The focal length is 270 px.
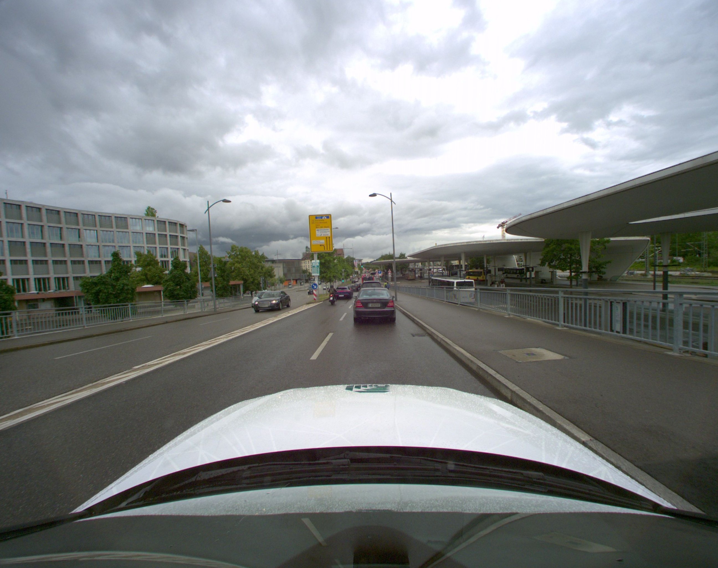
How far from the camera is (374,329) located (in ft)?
30.6

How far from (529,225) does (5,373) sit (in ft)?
74.3

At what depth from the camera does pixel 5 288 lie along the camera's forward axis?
10.9 metres

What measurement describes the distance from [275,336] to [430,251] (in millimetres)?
39587

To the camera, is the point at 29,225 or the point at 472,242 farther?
the point at 29,225

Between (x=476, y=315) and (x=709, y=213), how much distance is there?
2051cm

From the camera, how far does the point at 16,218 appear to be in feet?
174

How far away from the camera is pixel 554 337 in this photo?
576 centimetres

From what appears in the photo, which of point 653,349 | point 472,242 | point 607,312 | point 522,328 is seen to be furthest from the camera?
point 472,242

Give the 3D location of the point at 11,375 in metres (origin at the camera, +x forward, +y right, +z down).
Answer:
(5.41, -7.09, 1.84)

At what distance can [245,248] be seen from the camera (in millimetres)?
62144

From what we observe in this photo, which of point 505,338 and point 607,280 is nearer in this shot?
point 505,338

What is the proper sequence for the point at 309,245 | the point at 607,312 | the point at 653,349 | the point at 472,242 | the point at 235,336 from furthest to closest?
the point at 472,242
the point at 309,245
the point at 653,349
the point at 235,336
the point at 607,312

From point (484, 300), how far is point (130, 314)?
18764 millimetres

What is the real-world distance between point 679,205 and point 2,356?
77.3 feet

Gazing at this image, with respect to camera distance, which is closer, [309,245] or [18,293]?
[18,293]

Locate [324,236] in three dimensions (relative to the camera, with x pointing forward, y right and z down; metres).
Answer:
(26.93, -3.93, -4.56)

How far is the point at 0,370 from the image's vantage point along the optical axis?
583 centimetres

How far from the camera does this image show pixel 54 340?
9.69m

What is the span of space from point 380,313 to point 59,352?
379 inches

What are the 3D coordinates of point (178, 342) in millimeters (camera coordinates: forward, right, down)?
(8026, -5531, 1781)

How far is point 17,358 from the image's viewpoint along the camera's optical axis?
23.1 feet

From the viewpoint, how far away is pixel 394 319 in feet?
35.0
